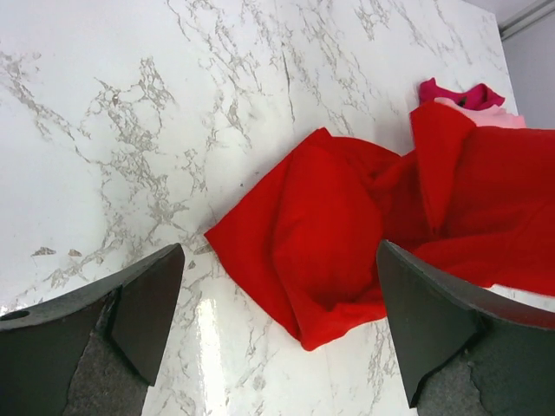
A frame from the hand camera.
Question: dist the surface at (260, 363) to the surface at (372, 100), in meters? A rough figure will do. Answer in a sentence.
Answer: Taking depth into account, the surface at (260, 363) and the surface at (372, 100) are 0.35 m apart.

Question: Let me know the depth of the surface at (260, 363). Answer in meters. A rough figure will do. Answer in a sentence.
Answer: Measured from the camera, the surface at (260, 363) is 0.32 m away.

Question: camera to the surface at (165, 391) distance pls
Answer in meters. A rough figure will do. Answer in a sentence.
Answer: The camera sees the surface at (165, 391) at a depth of 0.27 m.

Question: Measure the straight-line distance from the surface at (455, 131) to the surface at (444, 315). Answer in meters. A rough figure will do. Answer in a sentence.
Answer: The estimated distance from the surface at (444, 315) to the surface at (455, 131) is 0.31 m.

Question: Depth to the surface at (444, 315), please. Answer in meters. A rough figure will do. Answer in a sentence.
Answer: Seen from the camera, the surface at (444, 315) lies at a depth of 0.09 m.

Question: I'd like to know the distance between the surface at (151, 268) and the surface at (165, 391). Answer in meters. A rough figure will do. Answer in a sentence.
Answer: The estimated distance from the surface at (165, 391) to the surface at (151, 268) is 0.21 m.

